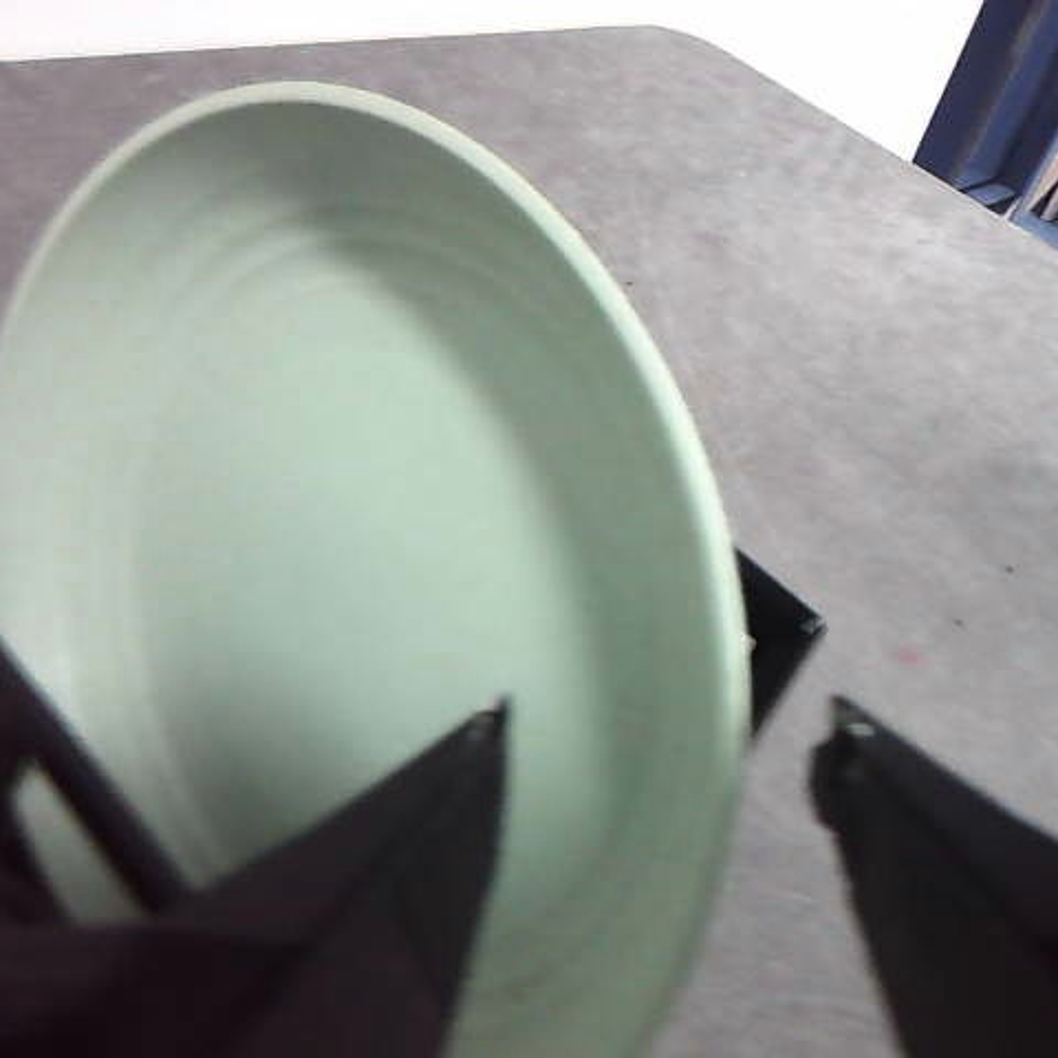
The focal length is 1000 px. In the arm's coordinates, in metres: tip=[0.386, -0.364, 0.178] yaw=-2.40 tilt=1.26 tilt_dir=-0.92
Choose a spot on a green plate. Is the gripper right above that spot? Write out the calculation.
Green plate: at (344, 530)
Going straight down, the gripper lands at: (574, 963)
Offset right in the image ≈ -0.061 m
Offset up in the image ≈ 0.089 m
Image right, in the arm's axes = (cos(yaw), sin(yaw)) = (cos(-2.40), sin(-2.40)) = (-0.737, -0.675)
Image up, in the arm's axes = (-sin(yaw), cos(yaw)) = (0.675, -0.737)
Move = offset right × image right + offset up × image up = -0.061 × (-0.737, -0.675) + 0.089 × (0.675, -0.737) = (0.105, -0.024) m
New position = tip + move = (0.386, -0.364) + (0.105, -0.024) = (0.491, -0.388) m
Length of the move = √(0.105² + (-0.024)²) = 0.108 m
Lined up (within 0.02 m)? 0.108 ≥ 0.02, so no
